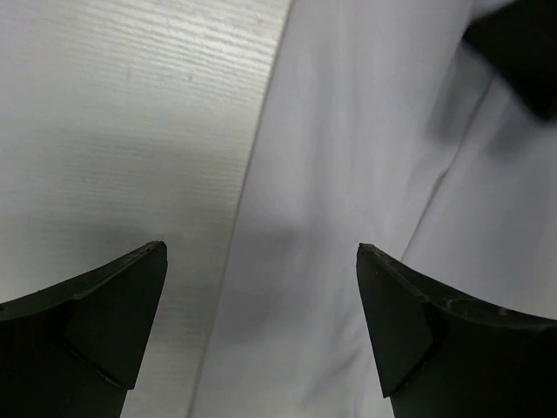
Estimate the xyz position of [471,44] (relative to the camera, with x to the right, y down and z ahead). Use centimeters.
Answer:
(10.8, -9.1, 18.3)

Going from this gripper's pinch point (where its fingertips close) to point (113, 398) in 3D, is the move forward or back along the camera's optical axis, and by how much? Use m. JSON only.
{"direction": "back", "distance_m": 0.046}

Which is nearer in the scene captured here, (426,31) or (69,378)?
(69,378)

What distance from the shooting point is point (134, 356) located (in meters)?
0.118

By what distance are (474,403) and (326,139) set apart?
15.2 centimetres

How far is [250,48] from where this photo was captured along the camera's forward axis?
0.566 feet

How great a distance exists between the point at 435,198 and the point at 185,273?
0.547ft

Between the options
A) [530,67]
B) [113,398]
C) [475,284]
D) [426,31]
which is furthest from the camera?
[475,284]

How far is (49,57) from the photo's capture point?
15.4 centimetres

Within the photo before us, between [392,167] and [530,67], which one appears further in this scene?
[392,167]

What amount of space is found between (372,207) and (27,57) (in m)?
0.197

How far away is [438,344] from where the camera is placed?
75 millimetres

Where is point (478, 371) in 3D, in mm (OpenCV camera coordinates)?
(38, 29, 61)

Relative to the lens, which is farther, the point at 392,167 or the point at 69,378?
the point at 392,167

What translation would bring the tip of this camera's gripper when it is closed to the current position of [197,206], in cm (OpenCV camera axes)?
(-3.5, -2.0, 4.0)

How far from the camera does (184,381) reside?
218 millimetres

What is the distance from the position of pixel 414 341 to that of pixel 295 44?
15.2cm

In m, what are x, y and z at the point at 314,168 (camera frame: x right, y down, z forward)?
(0.025, -0.025, 0.199)

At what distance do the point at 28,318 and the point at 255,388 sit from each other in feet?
0.645

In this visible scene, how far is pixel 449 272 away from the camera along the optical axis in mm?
246

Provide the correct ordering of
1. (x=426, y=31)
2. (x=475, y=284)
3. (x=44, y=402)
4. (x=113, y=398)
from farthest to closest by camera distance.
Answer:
(x=475, y=284)
(x=426, y=31)
(x=113, y=398)
(x=44, y=402)

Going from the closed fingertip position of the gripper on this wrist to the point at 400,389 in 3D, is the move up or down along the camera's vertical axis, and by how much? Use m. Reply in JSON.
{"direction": "down", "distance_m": 0.035}

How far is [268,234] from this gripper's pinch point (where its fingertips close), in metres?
0.055

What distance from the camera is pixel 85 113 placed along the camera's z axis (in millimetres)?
163

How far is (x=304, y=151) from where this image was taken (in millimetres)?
195

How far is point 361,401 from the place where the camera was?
0.261 meters
